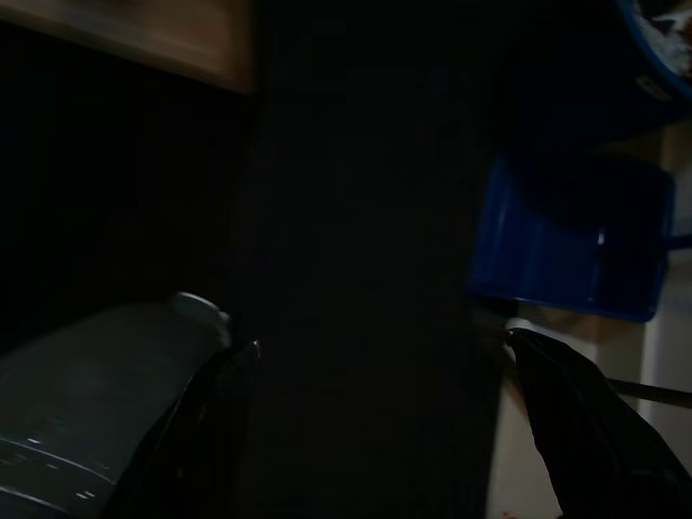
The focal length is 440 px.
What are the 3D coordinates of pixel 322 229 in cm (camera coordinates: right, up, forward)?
(-3.8, 3.7, 66.2)

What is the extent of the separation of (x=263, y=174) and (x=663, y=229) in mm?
640

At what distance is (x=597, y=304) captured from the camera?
0.757 meters

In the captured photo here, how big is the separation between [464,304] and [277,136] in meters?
0.395

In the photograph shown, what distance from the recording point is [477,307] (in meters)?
0.710

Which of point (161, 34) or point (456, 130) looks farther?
point (456, 130)

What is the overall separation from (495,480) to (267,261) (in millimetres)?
500

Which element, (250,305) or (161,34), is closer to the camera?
(161,34)

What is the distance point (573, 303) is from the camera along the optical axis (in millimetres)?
767

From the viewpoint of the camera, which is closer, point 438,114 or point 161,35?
point 161,35

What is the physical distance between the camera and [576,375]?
0.083 meters

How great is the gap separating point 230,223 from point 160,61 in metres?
0.228

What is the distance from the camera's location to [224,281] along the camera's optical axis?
2.053ft

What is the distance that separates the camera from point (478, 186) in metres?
0.744

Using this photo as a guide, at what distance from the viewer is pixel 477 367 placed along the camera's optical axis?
27.65 inches

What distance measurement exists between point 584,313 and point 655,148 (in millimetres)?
323

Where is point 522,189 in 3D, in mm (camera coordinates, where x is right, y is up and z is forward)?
(306, 113, 763)

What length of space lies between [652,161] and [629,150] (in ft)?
0.131

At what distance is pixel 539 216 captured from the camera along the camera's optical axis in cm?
76.9

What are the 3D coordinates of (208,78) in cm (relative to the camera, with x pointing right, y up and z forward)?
(-18.3, 23.0, 56.8)

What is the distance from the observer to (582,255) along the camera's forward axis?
78.2 centimetres
